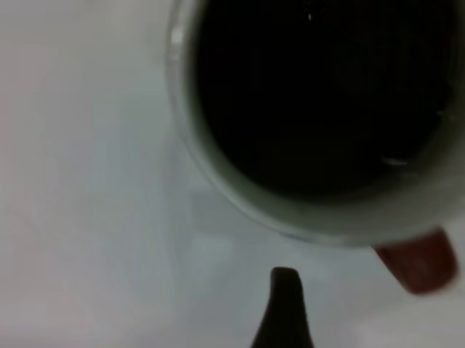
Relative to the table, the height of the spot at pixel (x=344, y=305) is 0.0 centimeters.
